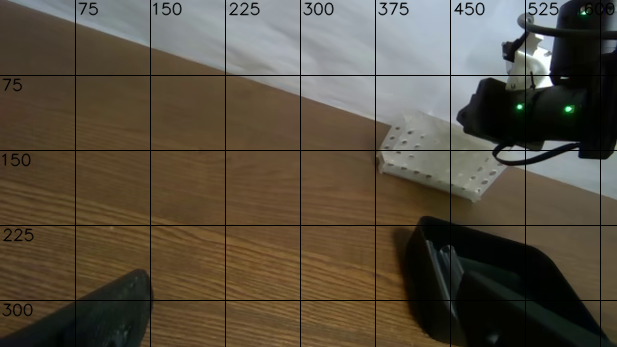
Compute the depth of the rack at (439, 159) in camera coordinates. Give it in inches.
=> Around 19 in.
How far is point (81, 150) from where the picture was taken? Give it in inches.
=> 13 in from the camera.
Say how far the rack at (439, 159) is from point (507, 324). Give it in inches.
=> Looks like 17 in.
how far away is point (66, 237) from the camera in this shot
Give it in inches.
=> It's roughly 10 in from the lens.
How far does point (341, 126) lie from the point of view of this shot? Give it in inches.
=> 22 in.
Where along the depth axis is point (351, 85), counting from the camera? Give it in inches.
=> Around 24 in.
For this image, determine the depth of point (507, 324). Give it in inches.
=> The camera is 3 in from point (507, 324).
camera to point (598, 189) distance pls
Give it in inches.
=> Maybe 29 in.
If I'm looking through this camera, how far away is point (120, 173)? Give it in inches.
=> I'd estimate 13 in.
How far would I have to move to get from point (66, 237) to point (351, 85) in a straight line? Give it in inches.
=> My estimate is 20 in.
